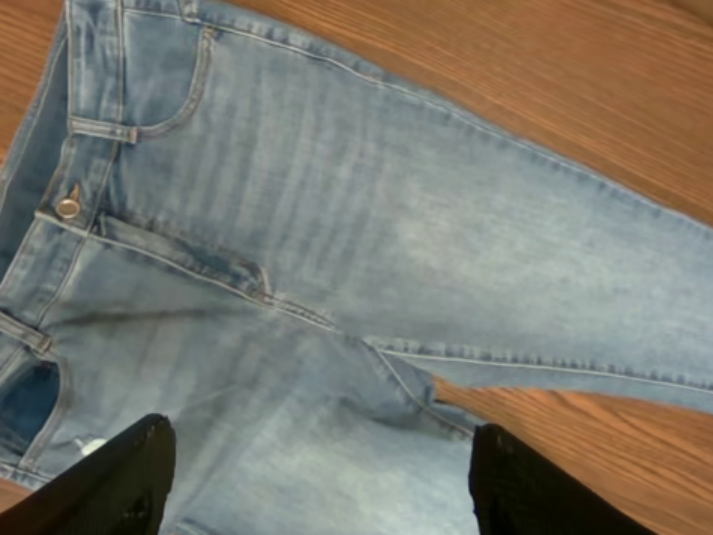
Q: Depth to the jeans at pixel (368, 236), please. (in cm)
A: About 42.2 cm from the camera.
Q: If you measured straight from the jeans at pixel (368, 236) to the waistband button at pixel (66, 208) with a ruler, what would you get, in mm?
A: Somewhere around 245 mm.
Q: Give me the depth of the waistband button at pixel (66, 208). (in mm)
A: Approximately 371 mm.
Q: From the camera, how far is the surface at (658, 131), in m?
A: 0.477 m from the camera.
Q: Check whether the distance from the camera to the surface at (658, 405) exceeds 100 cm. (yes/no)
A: no
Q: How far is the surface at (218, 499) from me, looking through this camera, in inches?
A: Maybe 15.7 in.
